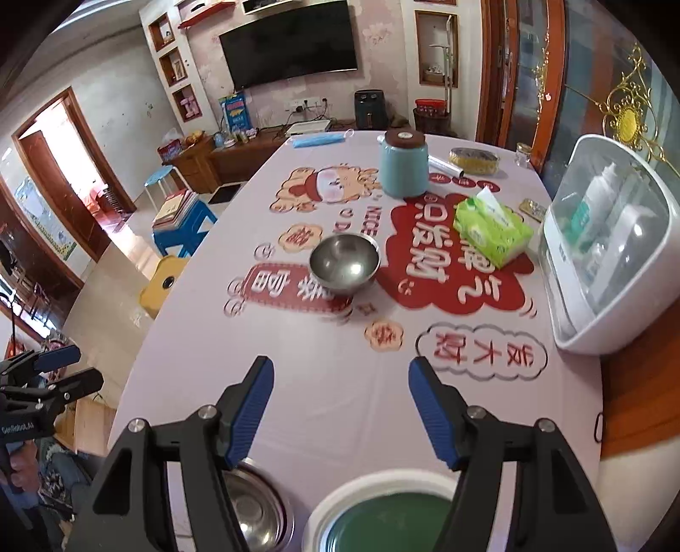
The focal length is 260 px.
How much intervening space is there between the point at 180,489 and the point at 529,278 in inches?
26.91

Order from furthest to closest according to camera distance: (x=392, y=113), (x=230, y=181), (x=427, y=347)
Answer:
(x=230, y=181), (x=392, y=113), (x=427, y=347)

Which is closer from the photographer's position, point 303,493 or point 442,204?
point 303,493

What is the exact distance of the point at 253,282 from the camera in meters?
0.459

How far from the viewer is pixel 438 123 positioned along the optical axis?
1329 mm

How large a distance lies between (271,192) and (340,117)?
5.432ft

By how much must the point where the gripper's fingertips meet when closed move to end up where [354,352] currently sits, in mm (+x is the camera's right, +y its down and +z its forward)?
(18, 48, 231)

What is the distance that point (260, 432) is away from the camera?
30.8 cm

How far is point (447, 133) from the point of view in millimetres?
1418

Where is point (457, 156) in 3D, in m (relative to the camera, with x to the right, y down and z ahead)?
(0.294, -0.345, 0.549)

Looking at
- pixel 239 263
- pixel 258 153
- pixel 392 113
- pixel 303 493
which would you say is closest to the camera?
pixel 303 493

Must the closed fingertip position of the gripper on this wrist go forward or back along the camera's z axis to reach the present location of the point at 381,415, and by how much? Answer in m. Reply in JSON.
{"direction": "forward", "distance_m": 0.176}

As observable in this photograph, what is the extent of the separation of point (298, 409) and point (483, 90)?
5.319ft

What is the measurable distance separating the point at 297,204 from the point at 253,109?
2.044 m

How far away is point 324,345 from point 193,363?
231 mm

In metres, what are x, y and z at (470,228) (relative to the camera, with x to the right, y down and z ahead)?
(0.230, -0.114, 0.413)

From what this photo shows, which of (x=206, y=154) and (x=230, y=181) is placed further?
(x=230, y=181)

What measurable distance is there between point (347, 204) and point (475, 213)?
10.67 inches

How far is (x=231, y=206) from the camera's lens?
2.038 feet

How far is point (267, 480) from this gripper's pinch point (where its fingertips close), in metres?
0.218

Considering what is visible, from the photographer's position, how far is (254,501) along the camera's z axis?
205 millimetres

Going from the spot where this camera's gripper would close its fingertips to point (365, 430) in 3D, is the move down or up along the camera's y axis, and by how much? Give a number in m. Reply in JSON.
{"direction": "down", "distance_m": 0.139}

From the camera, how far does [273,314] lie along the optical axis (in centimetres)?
41.4

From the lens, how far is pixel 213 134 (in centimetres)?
189.3

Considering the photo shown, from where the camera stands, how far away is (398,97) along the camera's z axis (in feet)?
5.009

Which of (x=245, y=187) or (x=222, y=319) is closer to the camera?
(x=222, y=319)

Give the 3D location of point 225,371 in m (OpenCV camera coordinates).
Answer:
(-0.180, 0.124, 0.366)
